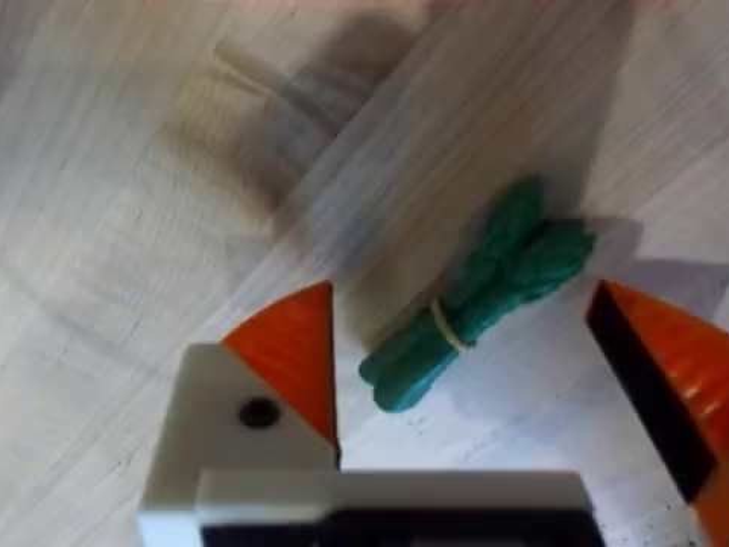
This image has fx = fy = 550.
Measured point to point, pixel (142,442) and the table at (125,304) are 7.9 cm apart.
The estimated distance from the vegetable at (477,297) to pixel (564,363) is 6.4 cm.
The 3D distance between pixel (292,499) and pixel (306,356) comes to 5.3 cm.
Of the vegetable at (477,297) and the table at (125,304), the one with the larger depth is the table.
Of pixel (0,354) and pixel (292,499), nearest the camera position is pixel (292,499).
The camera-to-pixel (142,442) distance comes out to 25.5 cm.
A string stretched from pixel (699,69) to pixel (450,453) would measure 17.5 cm.
